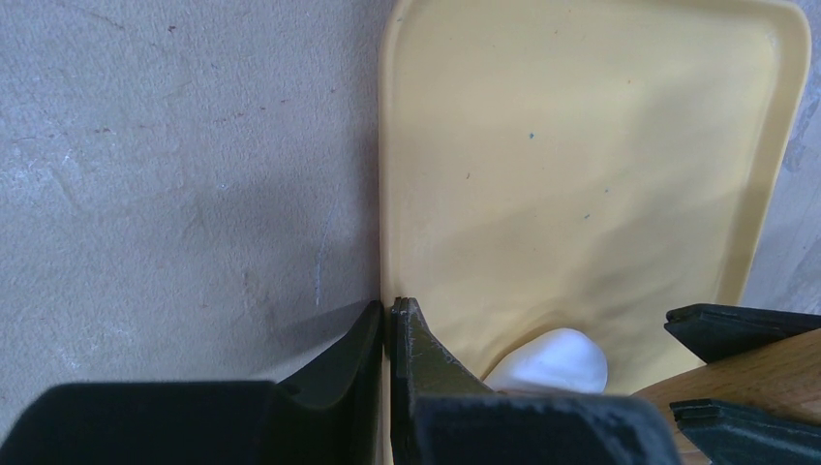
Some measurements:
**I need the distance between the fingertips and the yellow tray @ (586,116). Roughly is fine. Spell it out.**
Eleven centimetres.

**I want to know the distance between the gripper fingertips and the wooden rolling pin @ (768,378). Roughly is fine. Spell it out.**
Eleven centimetres.

